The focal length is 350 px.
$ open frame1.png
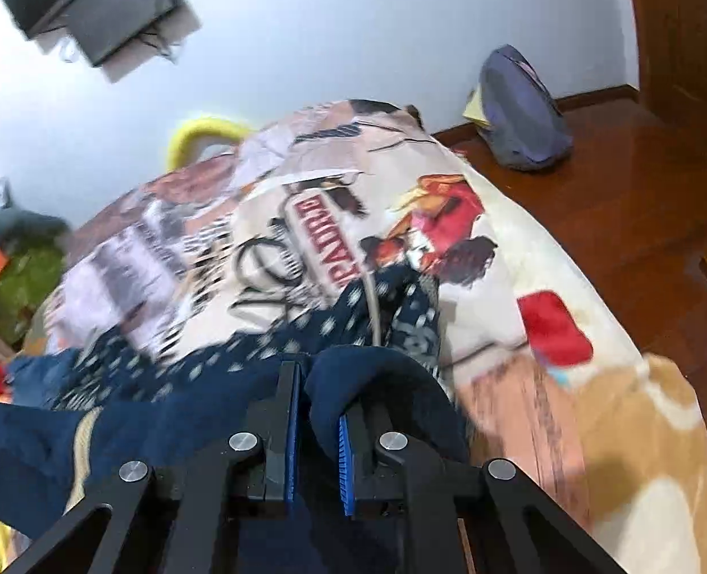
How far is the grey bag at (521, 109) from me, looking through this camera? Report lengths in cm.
101.4 centimeters

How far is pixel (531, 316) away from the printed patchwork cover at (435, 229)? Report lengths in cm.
14.7 centimeters

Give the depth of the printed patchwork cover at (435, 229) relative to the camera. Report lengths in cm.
38.6 centimeters

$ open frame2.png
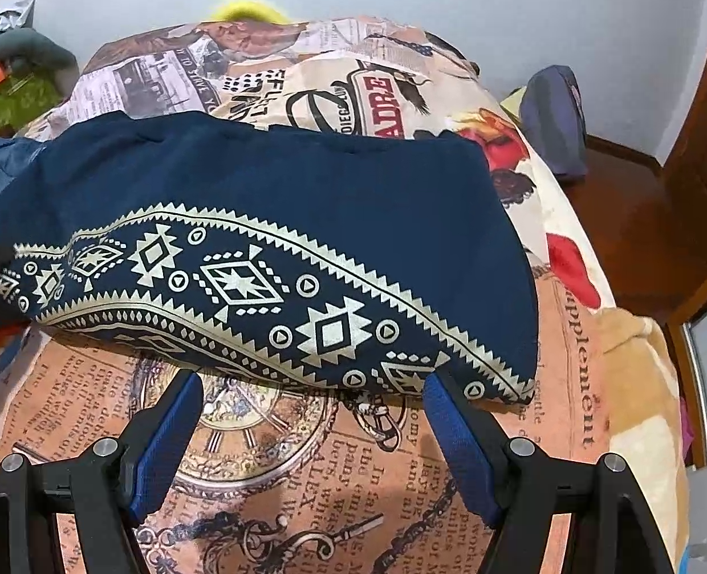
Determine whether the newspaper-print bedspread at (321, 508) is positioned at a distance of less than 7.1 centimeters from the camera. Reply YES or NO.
NO

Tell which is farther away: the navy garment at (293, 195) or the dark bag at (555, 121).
The dark bag

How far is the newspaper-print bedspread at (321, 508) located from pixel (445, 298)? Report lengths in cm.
12.9 centimeters

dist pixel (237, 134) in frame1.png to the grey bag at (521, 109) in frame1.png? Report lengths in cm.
104.3 centimeters

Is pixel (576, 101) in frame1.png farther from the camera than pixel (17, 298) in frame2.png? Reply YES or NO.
YES

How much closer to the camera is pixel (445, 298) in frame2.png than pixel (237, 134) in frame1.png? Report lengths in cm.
100.2 centimeters

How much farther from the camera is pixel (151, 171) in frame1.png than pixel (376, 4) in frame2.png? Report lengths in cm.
29.2 centimeters

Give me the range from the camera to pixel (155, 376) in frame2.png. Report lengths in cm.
19.0 centimeters

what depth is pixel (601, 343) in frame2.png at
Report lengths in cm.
22.3 centimeters

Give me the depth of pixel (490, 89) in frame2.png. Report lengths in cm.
121.9 centimeters

